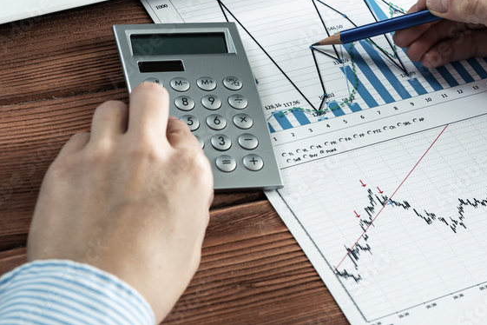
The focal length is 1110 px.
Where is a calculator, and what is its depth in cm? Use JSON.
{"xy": [207, 95], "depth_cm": 57.1}
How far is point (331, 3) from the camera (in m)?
0.646
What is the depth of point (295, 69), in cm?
60.5
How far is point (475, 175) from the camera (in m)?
0.570
